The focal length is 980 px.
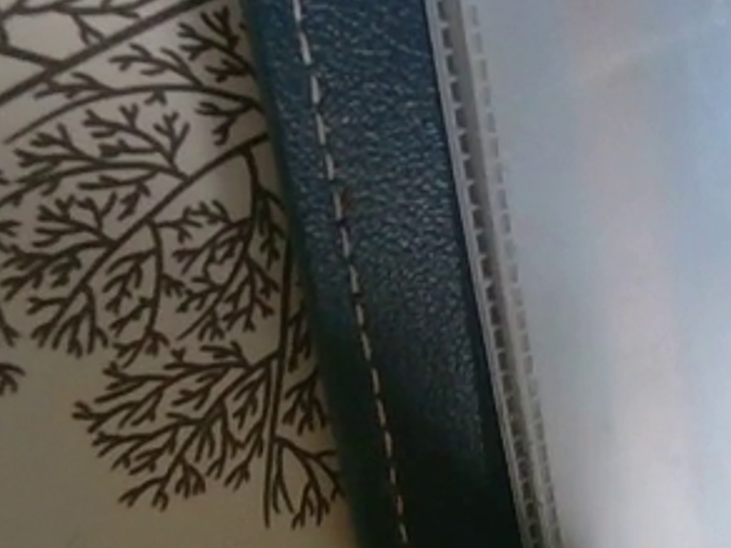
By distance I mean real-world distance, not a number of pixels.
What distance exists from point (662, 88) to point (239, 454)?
0.048 m

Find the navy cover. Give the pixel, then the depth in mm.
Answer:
(346, 193), 78 mm

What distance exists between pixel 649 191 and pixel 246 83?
0.118ft

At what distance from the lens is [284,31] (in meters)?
0.074

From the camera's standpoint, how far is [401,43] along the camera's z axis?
0.077 metres

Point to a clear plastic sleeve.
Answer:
(634, 246)

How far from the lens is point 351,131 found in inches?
3.04

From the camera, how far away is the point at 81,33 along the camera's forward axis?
7.4cm

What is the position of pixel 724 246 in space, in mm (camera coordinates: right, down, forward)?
(34, -3, 90)

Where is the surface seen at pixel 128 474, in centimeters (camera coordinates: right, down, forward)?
(-1.8, 1.6, 7.9)

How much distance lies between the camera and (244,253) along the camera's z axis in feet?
0.264

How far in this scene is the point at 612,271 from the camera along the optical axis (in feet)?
0.282

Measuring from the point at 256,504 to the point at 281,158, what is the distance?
2.9 centimetres

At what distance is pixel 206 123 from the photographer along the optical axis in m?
0.078

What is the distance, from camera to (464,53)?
7.8cm

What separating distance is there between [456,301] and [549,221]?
0.42 inches
